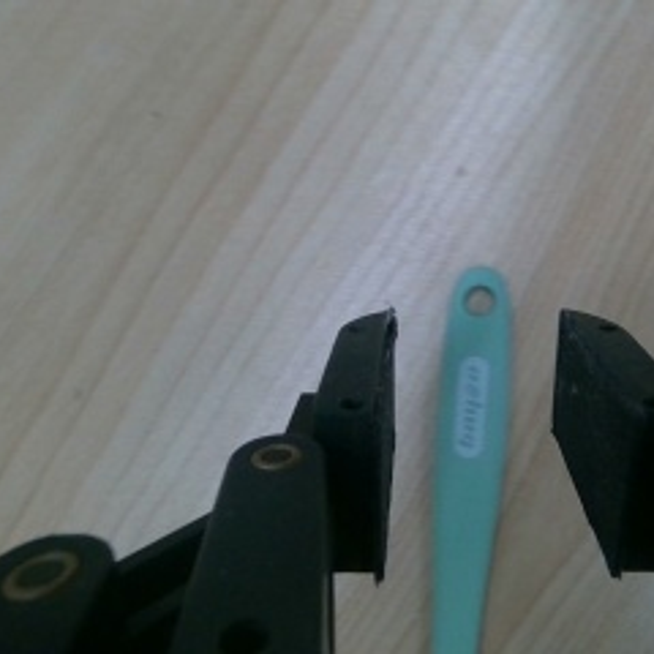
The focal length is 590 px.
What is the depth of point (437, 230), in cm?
15.6
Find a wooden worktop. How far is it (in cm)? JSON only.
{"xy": [107, 175], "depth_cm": 16.5}
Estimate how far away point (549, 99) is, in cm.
15.3
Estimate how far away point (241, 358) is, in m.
0.161
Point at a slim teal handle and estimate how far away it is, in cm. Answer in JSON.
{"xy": [470, 461], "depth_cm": 15.2}
